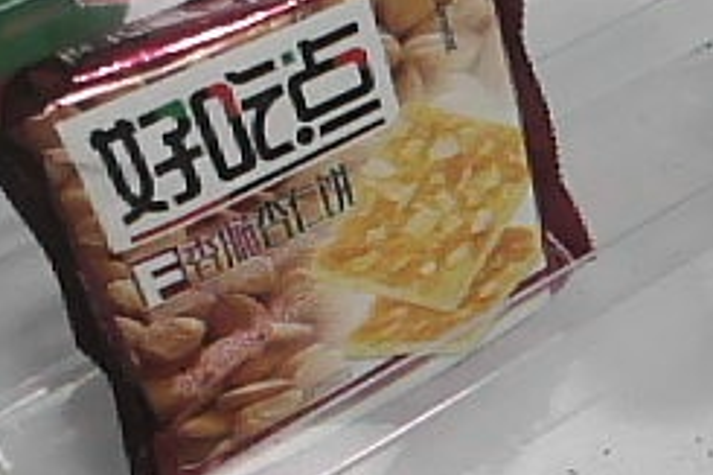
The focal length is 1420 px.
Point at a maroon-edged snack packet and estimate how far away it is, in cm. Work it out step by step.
Position in the image: (289, 190)
Endpoints: (64, 295), (531, 71)
Apparent size = sqrt((531 - 64)^2 + (295 - 71)^2) = 518 px
Physical size ≈ 13.5 cm
Depth = focal length * physical size / apparent size = 1420 * 13.5 / 518 = 37.0 cm
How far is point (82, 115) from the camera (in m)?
0.314
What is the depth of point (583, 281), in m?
0.448
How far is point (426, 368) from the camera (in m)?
0.421
